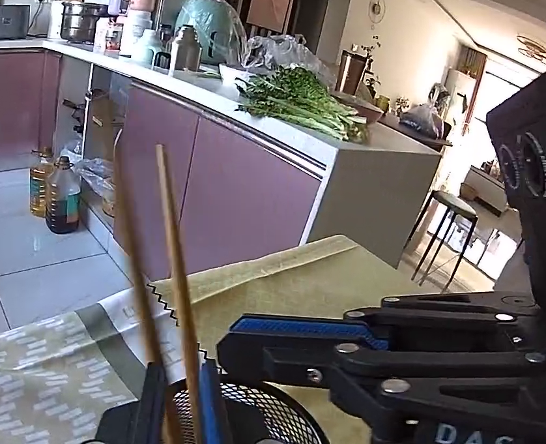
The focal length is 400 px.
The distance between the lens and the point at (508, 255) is 4.00 meters.
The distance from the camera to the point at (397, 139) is 1.12 meters.
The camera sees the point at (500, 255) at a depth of 4.00 meters.
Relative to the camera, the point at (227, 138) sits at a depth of 0.95 meters.
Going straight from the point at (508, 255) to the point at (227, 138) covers 4.19 meters.
